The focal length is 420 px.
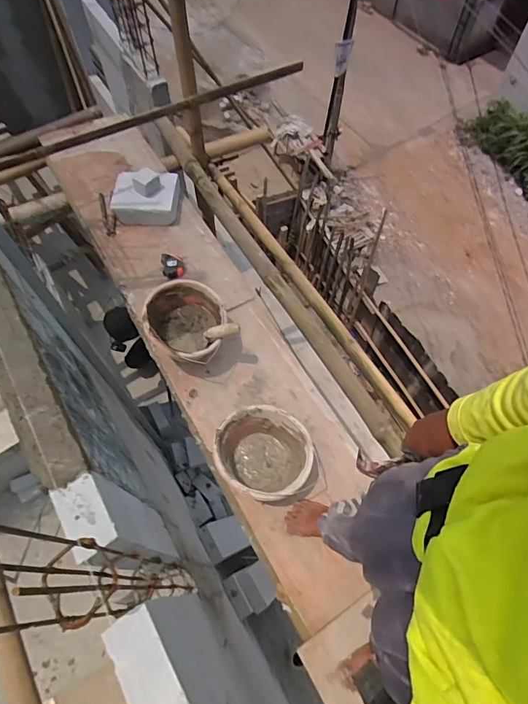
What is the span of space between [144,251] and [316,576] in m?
1.219

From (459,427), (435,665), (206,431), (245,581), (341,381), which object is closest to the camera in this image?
(435,665)

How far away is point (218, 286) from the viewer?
60.25 inches

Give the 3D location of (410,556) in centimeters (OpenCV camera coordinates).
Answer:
(12.4, 17.3, 35.2)

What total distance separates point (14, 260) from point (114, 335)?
1497 mm

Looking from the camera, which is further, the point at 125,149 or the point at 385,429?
the point at 125,149

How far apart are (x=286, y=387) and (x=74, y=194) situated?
4.199ft

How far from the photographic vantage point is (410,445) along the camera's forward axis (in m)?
0.569

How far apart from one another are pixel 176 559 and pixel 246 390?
0.528m

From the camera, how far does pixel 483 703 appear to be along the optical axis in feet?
0.754

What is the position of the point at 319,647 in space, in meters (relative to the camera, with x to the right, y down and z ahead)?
(0.140, 0.733, 1.046)

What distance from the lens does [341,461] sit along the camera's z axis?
121.3 centimetres

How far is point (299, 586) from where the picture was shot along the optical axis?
3.585ft

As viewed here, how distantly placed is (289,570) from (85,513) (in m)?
0.585

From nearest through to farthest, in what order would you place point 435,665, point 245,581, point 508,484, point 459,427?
1. point 435,665
2. point 508,484
3. point 459,427
4. point 245,581

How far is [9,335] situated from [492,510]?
3.177 ft

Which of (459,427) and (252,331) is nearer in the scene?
(459,427)

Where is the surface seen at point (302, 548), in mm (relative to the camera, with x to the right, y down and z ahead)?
(105, 525, 1132)

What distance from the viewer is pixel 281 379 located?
136.8cm

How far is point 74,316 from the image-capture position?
7.061 ft

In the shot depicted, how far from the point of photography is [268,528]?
114.7 centimetres

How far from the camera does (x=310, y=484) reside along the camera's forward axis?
1.056 metres
